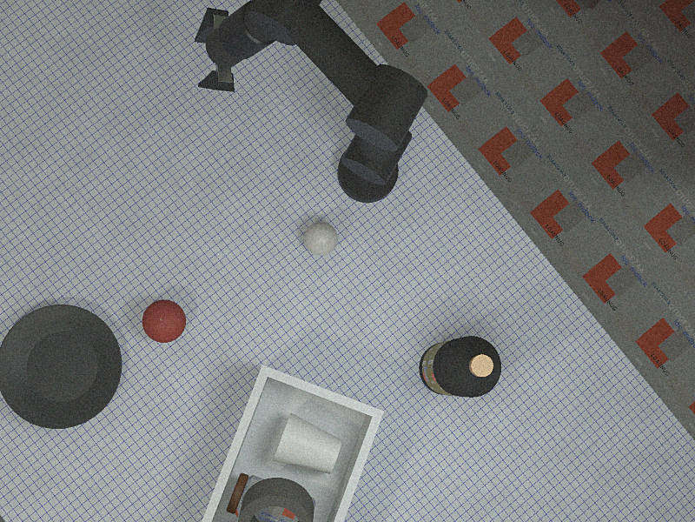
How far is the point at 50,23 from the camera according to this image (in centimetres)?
163.4

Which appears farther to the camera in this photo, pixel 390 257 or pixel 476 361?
pixel 390 257

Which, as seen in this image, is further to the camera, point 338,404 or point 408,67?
point 408,67

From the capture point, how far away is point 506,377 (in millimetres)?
1608

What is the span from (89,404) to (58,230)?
0.967 ft

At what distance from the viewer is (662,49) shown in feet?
7.948

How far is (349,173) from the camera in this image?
1.599m

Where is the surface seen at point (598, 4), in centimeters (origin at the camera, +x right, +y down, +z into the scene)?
(63.6, -65.0, 242.7)

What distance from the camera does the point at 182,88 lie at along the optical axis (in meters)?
1.635

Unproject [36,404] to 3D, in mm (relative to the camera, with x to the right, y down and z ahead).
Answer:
(-502, 231, 1545)

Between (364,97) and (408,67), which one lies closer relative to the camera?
(364,97)

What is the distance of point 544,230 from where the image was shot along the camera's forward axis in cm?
234.5

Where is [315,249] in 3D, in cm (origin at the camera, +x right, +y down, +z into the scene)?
(-5.2, -1.9, 156.8)

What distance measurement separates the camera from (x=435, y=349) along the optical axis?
148.7 centimetres

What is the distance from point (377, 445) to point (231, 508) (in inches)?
10.24

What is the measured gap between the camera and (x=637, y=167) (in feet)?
7.807

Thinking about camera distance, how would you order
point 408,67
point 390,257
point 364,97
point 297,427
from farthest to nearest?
point 408,67
point 390,257
point 297,427
point 364,97

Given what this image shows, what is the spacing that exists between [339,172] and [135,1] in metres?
0.465

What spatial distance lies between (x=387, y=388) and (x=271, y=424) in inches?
7.93

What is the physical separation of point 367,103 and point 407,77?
6.1 centimetres

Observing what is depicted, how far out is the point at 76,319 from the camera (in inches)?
61.47

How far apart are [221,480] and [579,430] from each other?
1.982 ft

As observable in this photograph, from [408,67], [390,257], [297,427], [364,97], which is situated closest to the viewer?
[364,97]
